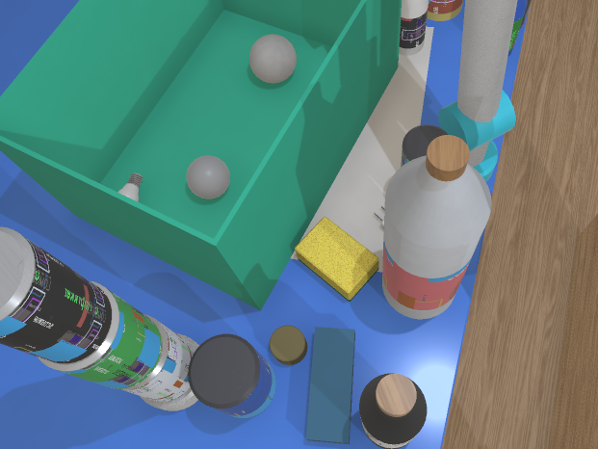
Operator: What is the depth value of the can at (231, 377)? (Unit: mm) Tell me briefly.
Robot: Relative to the camera, the can at (231, 377) sits at a depth of 572 millimetres.
Operator: Which is farther out, the bottle at (395, 405) or pixel (314, 168)? Tell me briefly.
Robot: Ranking the bottle at (395, 405) and pixel (314, 168) by depth, the farther comes out as pixel (314, 168).
Operator: What's the depth of the ball at (273, 59) in this frame? (Unit: mm) Tell me briefly.
Robot: The ball at (273, 59) appears at a camera distance of 785 millimetres.
Operator: Distance from camera: which is greater, pixel (157, 408) or pixel (142, 114)? Tell me briefly.
Robot: Between pixel (157, 408) and pixel (142, 114), the object deeper in the scene is pixel (142, 114).
